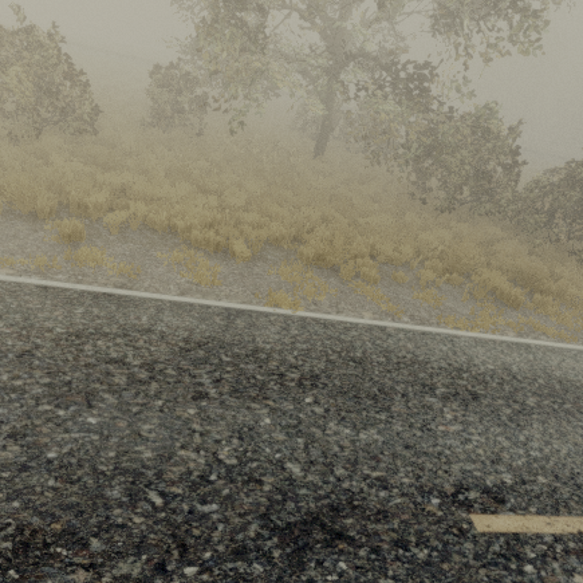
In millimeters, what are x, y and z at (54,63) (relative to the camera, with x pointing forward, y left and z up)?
(10632, 6031, 5754)

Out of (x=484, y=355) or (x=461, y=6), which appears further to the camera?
(x=461, y=6)

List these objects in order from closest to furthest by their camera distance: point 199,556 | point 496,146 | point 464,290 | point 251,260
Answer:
point 199,556
point 251,260
point 464,290
point 496,146

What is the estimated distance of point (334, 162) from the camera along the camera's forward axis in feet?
62.2

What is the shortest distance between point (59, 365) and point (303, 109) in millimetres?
20341

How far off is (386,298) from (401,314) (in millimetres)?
471

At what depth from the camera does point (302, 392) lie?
16.8 feet

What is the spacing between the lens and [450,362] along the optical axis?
6.71 meters

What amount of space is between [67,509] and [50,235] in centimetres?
575

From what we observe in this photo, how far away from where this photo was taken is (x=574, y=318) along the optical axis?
1024cm

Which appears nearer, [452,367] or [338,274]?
[452,367]

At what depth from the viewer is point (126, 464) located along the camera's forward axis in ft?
11.8

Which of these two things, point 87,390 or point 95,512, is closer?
point 95,512

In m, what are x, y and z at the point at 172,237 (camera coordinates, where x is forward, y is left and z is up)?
(8.65, 2.46, 1.08)

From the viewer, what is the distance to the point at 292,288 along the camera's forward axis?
8017mm

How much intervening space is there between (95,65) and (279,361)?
1277 inches

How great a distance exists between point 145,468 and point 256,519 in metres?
1.06

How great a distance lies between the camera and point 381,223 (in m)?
12.5

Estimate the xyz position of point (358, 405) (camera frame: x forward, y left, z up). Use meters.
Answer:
(5.18, -0.79, -1.38)

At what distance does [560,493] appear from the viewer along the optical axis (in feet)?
15.7

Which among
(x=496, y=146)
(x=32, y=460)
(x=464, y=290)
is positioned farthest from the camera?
(x=496, y=146)

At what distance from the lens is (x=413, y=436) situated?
4.95 m

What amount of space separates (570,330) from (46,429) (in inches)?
389
